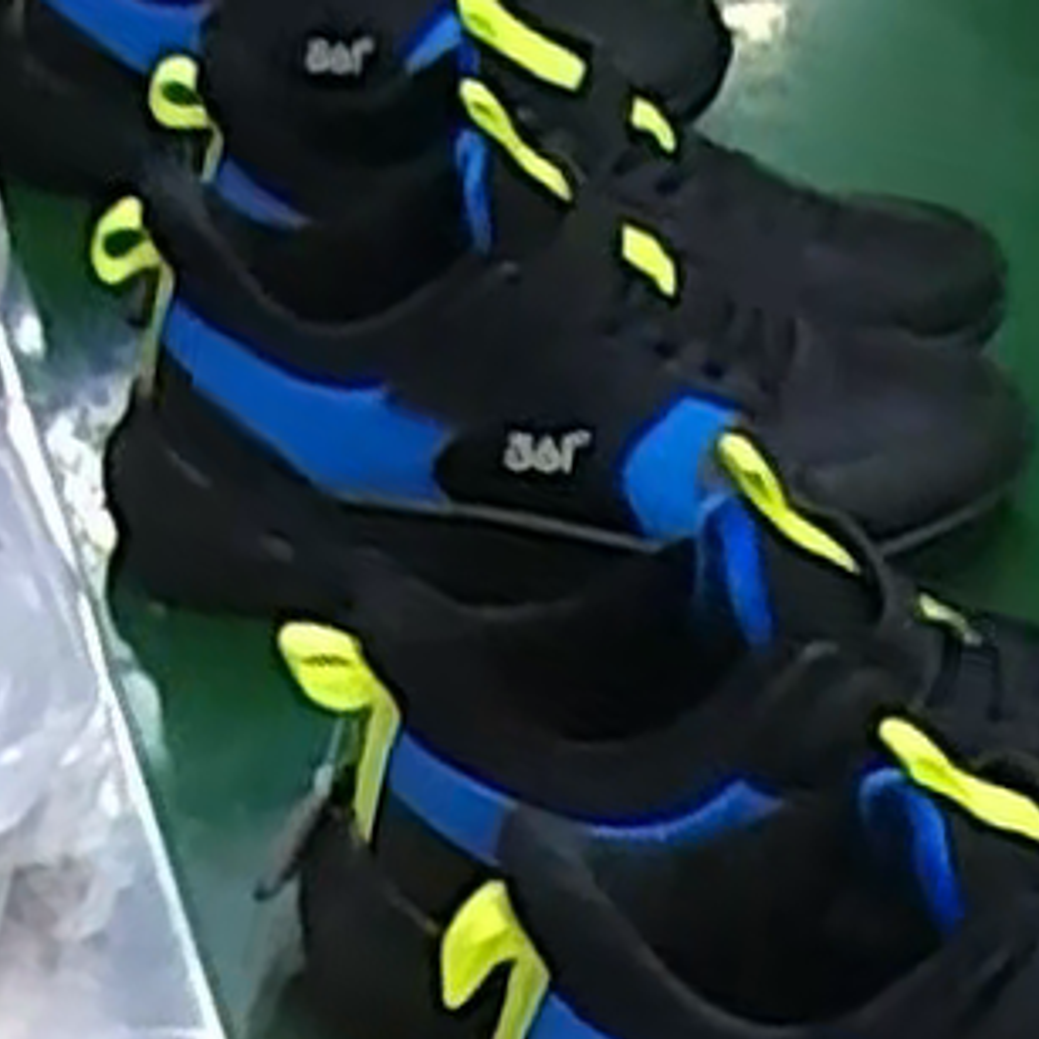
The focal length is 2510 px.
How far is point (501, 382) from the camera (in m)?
0.713
